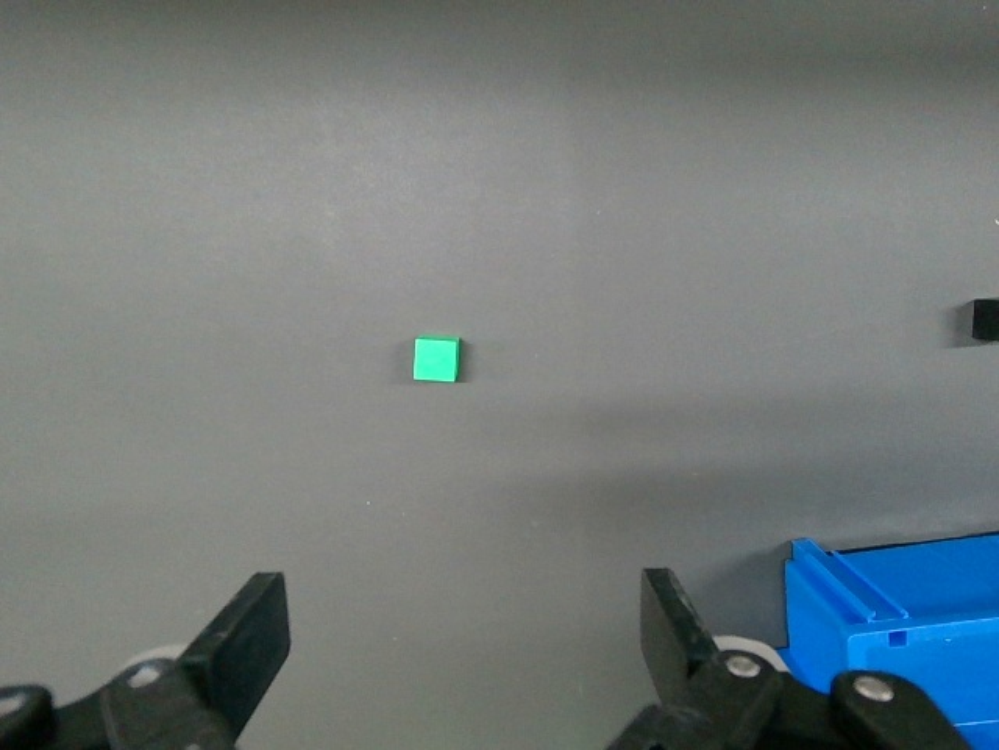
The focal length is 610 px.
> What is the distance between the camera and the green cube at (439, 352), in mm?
518
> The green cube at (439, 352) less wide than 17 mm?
no
